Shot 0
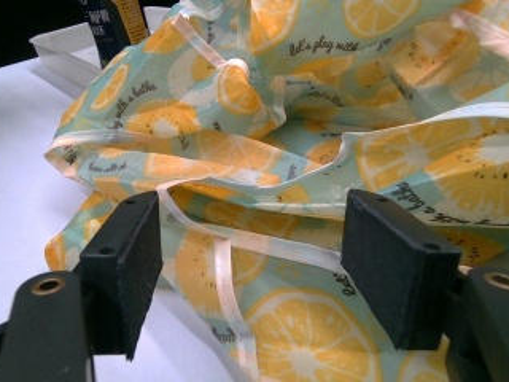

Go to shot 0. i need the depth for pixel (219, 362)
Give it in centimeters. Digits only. 13.4
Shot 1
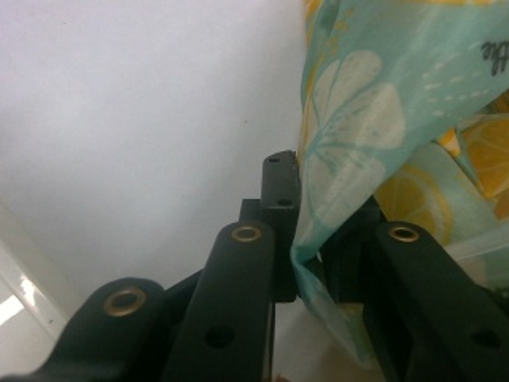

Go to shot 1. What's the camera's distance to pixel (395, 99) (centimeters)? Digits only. 6.7
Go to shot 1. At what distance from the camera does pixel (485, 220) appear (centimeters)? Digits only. 8.4
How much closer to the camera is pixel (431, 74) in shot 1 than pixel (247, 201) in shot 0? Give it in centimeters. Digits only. 8.1
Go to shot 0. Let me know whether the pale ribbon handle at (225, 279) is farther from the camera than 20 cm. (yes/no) no
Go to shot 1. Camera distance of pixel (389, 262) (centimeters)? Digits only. 6.5
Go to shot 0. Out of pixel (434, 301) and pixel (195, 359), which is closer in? pixel (434, 301)
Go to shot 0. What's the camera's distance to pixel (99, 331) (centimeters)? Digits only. 7.0
